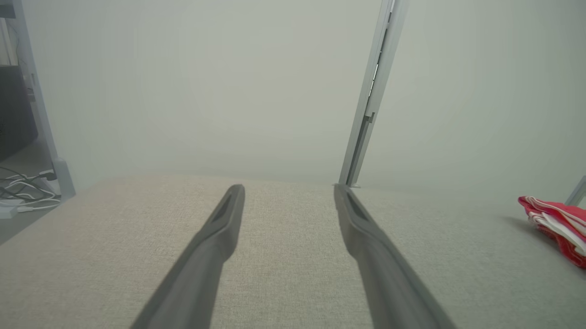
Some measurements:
The spot at <106, 298> and the spot at <86, 114>: which of them is farther from the lens? spot at <86, 114>
Need depth of the spot at <160, 79> from the camera. Give it in centimetres. A rough figure will do. 62
Say whether the spot at <268, 16> is located less than 40 cm from the camera that shot this. no
In three-dimensional space, how far apart are the spot at <268, 16> and the spot at <160, 79> in centimetres? A rough figure will do. 34
what is distance of the spot at <74, 280> to the camera
Give it in centimetres. A rough figure will do. 21
